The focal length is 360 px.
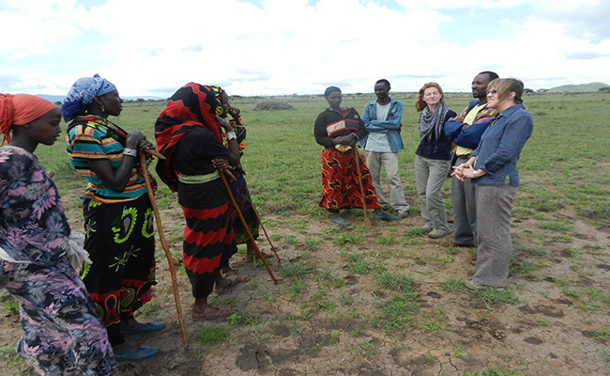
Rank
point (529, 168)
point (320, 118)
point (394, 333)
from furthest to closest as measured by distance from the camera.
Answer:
1. point (529, 168)
2. point (320, 118)
3. point (394, 333)

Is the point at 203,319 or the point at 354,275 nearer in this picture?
the point at 203,319

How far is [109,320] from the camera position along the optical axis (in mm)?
2605

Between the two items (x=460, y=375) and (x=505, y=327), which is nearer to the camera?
(x=460, y=375)

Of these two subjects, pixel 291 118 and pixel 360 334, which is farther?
pixel 291 118

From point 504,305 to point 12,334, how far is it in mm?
4357

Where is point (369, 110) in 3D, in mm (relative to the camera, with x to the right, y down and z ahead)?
(1024, -1234, 5680)

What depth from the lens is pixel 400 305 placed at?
3.23 metres

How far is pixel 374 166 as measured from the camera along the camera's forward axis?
5773 mm

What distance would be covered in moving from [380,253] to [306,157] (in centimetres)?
624

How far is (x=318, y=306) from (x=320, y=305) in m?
0.02

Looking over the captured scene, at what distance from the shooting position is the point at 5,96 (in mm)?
1966

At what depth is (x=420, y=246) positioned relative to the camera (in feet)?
15.1

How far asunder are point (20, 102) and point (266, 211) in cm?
425

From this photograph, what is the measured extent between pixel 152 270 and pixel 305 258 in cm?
194

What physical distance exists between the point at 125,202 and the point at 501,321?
3.17 m

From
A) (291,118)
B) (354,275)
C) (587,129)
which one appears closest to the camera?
(354,275)

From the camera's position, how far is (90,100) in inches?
97.7

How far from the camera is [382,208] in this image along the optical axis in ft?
19.4

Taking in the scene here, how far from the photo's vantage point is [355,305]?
11.0 ft

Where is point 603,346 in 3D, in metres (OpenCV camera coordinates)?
(2.24, 1.18, 2.67)

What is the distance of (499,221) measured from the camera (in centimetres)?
342

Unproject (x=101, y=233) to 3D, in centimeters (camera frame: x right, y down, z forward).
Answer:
(-143, 32, 250)
